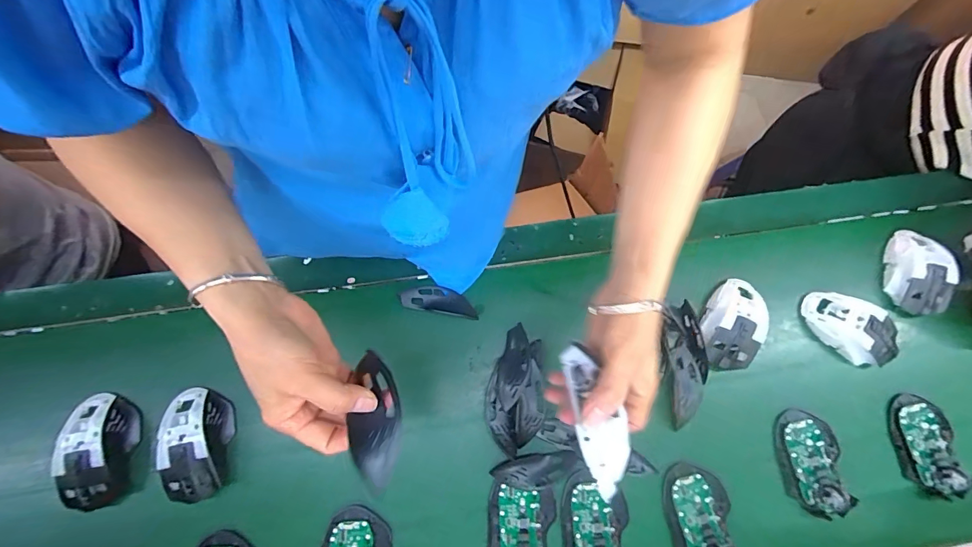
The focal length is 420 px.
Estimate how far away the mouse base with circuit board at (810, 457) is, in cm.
48.6
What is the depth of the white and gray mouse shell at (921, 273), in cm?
55.5
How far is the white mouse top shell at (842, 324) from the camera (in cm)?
52.7
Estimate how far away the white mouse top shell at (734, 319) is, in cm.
52.3
